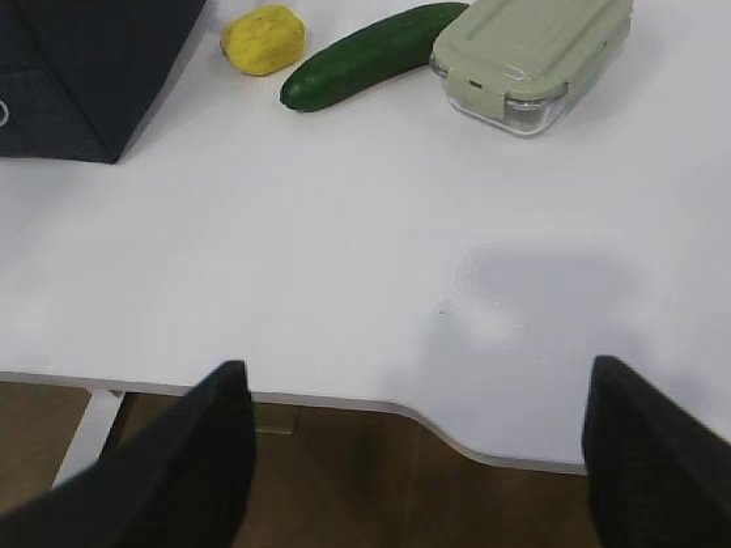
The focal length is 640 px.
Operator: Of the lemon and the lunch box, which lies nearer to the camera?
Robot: The lunch box
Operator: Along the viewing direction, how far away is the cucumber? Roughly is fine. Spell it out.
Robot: Nineteen inches
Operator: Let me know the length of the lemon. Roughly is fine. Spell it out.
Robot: Three inches
